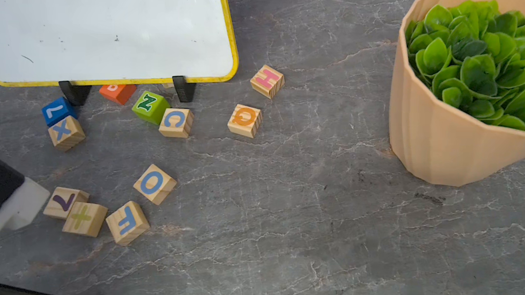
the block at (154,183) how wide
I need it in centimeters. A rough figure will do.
3
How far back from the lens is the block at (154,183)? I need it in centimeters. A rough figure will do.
29
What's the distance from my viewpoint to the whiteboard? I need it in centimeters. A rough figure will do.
29
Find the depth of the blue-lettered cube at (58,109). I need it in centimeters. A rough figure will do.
35
